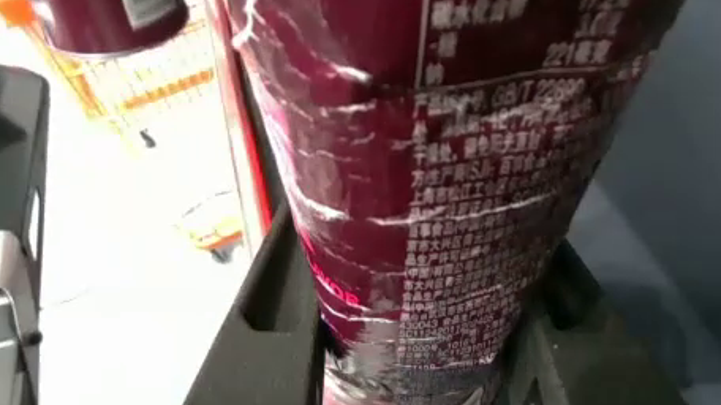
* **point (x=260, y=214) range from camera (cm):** 26.3
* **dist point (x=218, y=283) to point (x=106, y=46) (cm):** 108.3
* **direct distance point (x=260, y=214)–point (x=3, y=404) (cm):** 24.3
